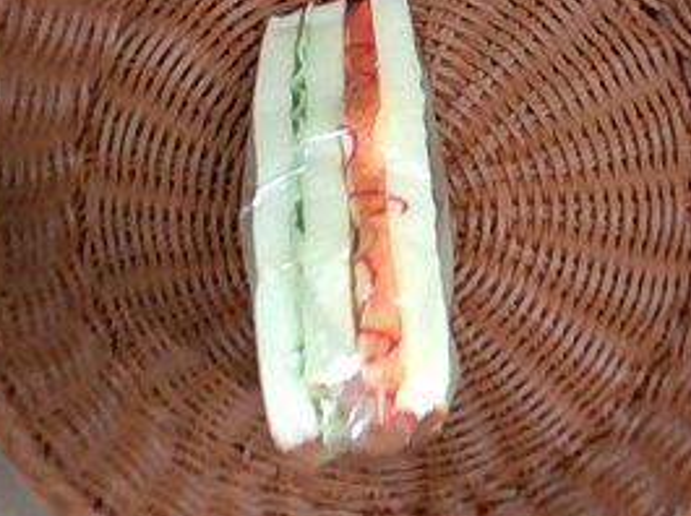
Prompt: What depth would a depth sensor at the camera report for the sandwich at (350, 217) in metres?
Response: 0.274 m

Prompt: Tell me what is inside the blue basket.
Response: The basket is brown rather than blue, and it holds a wrapped sandwich.

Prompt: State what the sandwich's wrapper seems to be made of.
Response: The wrapper seems to be made of clear plastic.

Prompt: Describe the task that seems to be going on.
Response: It looks like a wrapped sandwich is being picked up from or placed into a basket.

